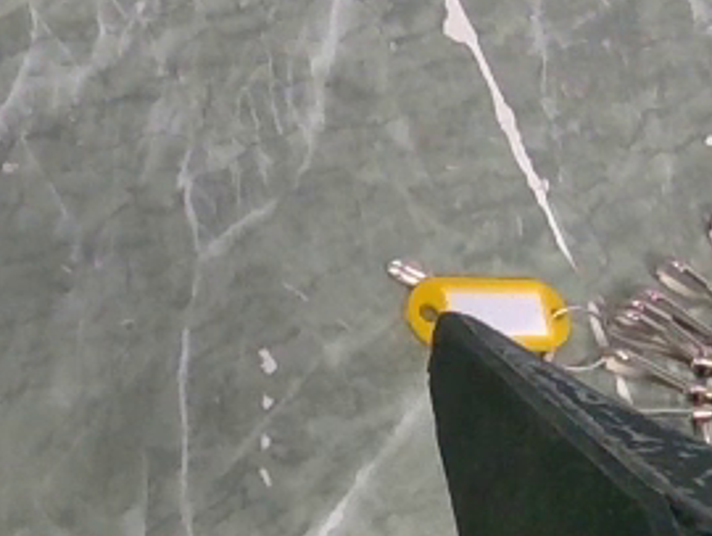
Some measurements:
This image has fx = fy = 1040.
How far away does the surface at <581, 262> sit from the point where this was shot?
Roughly 0.325 metres
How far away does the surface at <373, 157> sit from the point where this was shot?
Roughly 0.316 metres
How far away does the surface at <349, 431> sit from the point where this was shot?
Roughly 0.282 metres
